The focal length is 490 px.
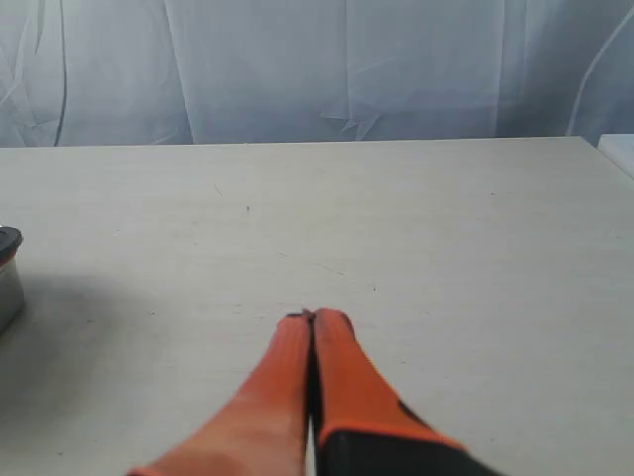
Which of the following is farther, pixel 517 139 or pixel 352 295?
pixel 517 139

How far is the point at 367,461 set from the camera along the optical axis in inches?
2.43

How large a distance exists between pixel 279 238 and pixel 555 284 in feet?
0.817

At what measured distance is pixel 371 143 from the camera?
688 millimetres

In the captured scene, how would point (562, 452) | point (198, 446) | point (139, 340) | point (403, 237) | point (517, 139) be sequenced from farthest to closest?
point (517, 139) > point (403, 237) > point (139, 340) > point (562, 452) > point (198, 446)

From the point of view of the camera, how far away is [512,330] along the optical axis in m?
0.366

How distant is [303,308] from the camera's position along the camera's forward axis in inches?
15.40

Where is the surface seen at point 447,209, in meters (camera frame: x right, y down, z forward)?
(0.141, -0.009, 0.523)

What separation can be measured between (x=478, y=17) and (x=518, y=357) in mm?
494

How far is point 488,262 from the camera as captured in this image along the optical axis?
0.441m

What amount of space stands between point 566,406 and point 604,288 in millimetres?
141

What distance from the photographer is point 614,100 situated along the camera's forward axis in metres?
0.721

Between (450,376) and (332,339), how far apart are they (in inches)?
10.24

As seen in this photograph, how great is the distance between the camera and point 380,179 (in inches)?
23.13

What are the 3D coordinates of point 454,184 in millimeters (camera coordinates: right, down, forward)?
(162, -39, 571)

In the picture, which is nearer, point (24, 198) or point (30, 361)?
point (30, 361)

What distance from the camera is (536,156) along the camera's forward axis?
63.6 centimetres
